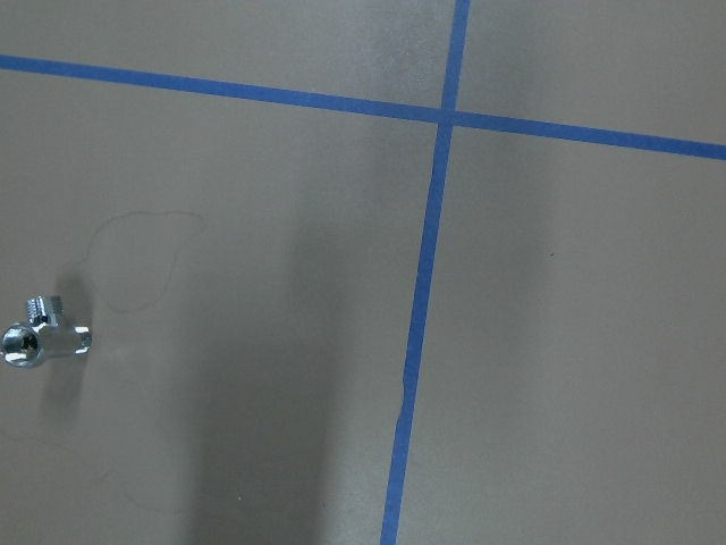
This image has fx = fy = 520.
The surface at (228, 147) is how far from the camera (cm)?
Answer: 36.2 cm.
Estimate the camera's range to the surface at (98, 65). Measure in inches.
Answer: 14.5 in.
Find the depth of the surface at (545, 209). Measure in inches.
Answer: 13.8 in.
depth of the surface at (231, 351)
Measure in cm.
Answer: 35.1 cm.
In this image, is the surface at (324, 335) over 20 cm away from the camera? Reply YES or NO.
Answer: YES.
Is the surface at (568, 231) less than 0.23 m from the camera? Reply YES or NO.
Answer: NO.
